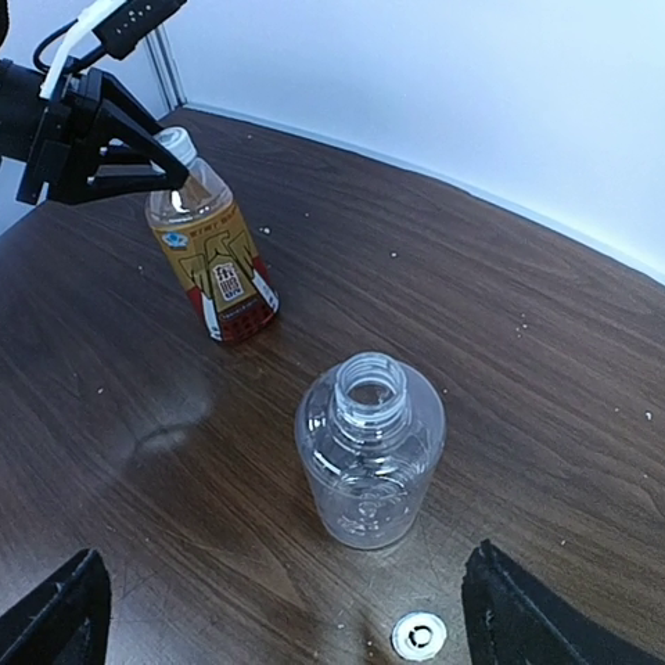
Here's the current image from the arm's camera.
in the photo, does the bottle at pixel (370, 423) have to go down or up to get to the white cap at pixel (176, 139)?
(A) down
(B) up
(B)
To get to the bottle in this view, which way must the white cap at pixel (176, 139) slide, left or right?
(A) right
(B) left
(A)
relative to the camera, is the white cap at pixel (176, 139) farther or closer than the bottle?
(A) farther
(B) closer
(A)
